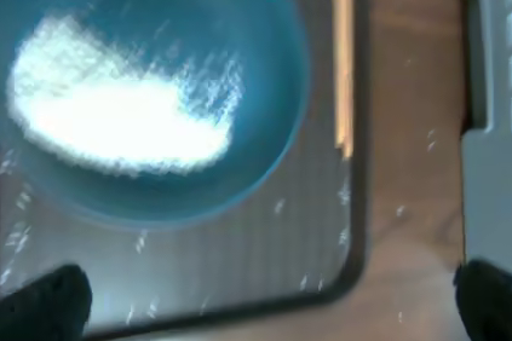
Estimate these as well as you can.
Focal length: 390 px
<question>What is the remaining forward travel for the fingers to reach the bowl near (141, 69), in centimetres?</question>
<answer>20.0</answer>
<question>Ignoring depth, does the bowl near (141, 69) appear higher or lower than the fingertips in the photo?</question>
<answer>higher</answer>
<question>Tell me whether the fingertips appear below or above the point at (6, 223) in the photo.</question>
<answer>below</answer>
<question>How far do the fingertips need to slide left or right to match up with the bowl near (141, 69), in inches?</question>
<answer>left: 3.6</answer>
